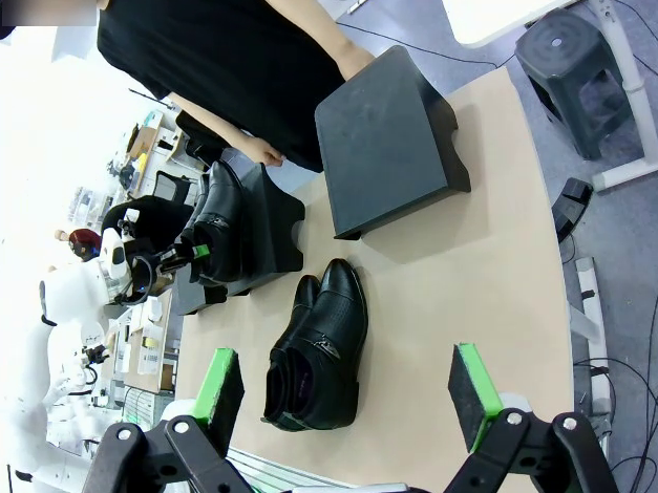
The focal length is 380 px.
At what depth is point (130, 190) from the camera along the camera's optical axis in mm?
5067

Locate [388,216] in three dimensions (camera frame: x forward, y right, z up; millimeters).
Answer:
(533, 85, 43)

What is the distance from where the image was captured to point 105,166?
15.769ft

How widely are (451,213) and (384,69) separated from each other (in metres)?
0.243

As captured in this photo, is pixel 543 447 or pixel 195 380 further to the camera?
pixel 195 380

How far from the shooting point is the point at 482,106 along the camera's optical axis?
516mm

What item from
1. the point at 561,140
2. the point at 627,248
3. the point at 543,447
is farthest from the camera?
the point at 561,140

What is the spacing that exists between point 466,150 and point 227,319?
0.753 metres

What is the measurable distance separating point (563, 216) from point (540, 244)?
97.5cm

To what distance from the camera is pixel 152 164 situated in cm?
553.7

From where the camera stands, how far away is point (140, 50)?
75.4cm

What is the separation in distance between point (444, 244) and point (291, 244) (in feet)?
1.147

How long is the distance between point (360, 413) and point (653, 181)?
1.211 meters

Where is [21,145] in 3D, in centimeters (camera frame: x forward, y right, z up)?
(367.9, -400.6, 134.9)

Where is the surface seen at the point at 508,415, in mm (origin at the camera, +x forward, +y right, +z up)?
(94, 52, -49)

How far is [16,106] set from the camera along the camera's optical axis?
3.647 m

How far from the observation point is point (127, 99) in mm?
5294

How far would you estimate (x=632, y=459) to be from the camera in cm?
74.6

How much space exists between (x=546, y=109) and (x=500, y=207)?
1127mm

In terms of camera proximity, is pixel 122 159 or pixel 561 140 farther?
pixel 122 159

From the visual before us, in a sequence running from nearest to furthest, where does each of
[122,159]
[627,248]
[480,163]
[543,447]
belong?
[543,447], [480,163], [627,248], [122,159]

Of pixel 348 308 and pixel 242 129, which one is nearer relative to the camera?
pixel 348 308

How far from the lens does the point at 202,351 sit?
1073mm
